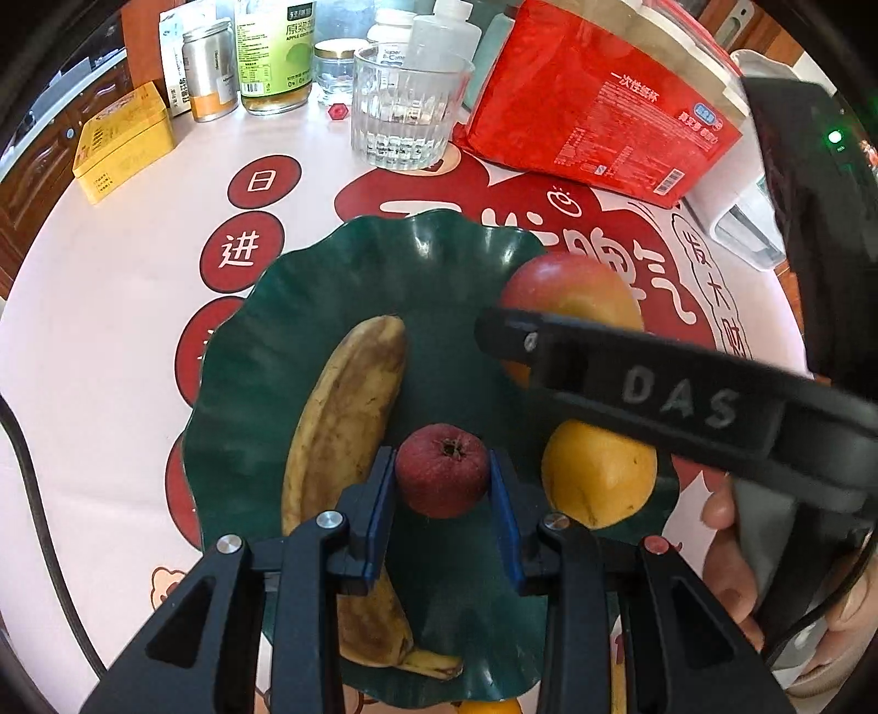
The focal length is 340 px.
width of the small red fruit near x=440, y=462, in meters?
Around 0.032 meters.
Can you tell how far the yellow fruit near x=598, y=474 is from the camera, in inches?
Around 4.6 inches.
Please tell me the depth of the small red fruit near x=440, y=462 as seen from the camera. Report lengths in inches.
Around 4.3 inches.
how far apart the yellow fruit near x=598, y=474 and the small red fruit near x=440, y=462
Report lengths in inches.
Around 2.5 inches.
